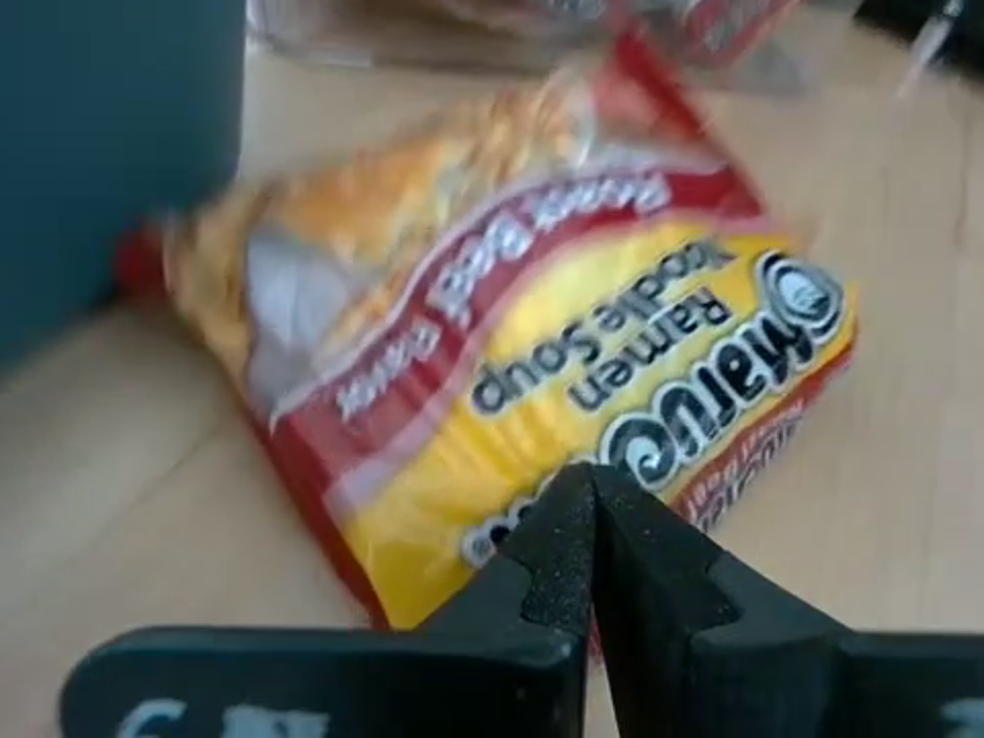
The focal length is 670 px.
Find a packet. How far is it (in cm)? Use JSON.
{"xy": [509, 300], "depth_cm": 12.6}
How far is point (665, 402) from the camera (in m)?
0.121
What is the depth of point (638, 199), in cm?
14.2
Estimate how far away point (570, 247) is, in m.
0.132
